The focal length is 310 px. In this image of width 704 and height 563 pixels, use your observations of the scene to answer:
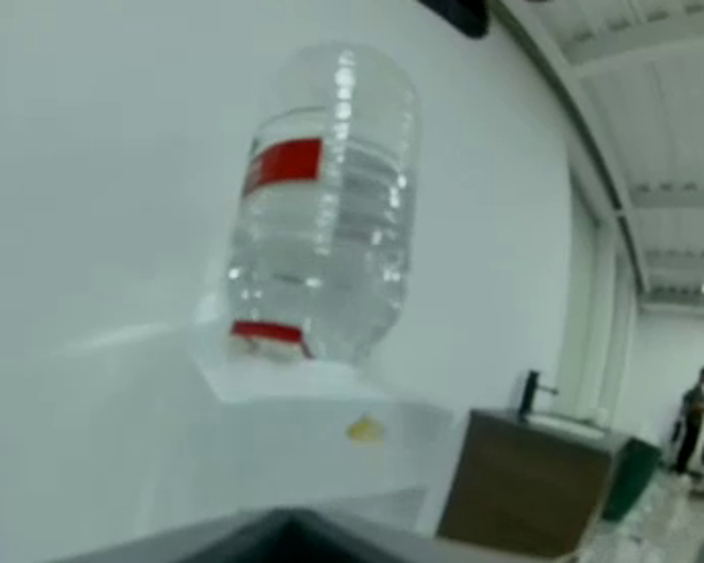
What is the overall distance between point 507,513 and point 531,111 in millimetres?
1861

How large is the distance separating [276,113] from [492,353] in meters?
1.071

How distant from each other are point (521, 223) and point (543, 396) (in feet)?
2.964

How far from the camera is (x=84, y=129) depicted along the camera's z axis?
40.5 centimetres

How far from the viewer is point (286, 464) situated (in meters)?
0.226

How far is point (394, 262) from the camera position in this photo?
38.0 cm

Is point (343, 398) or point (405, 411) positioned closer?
point (343, 398)

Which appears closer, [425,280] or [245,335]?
[245,335]

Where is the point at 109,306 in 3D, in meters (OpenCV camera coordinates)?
(-0.390, 0.023, 0.407)

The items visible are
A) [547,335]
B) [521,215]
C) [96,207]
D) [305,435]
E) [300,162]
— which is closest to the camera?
[305,435]

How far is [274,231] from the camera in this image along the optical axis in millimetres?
336

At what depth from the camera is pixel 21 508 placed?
239mm

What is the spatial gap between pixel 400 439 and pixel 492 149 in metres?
1.227

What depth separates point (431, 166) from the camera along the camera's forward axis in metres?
0.935

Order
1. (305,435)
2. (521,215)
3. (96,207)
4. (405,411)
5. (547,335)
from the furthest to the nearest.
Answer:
1. (547,335)
2. (521,215)
3. (96,207)
4. (405,411)
5. (305,435)

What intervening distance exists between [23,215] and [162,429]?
44.2 centimetres

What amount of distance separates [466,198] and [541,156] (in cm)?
91.9

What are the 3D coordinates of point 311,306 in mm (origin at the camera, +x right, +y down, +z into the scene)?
(-43, 27, 329)

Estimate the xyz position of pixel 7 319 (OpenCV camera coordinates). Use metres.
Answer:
(-0.527, 0.023, 0.299)

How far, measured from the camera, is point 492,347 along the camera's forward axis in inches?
43.95

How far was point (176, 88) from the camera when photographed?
510 mm

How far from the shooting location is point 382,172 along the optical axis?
36.9 cm

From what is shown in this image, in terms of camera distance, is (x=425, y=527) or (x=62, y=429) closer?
(x=62, y=429)
